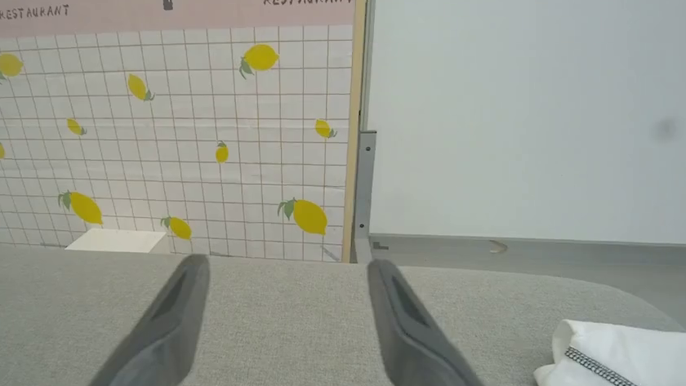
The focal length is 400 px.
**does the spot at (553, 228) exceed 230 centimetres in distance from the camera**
Nope.

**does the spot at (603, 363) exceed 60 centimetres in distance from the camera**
Nope.

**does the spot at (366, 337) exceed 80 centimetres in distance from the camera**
Nope.

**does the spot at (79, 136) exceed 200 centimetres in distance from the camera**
Nope.

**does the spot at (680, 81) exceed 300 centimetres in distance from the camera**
Nope.

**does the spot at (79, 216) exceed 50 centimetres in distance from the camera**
Yep.

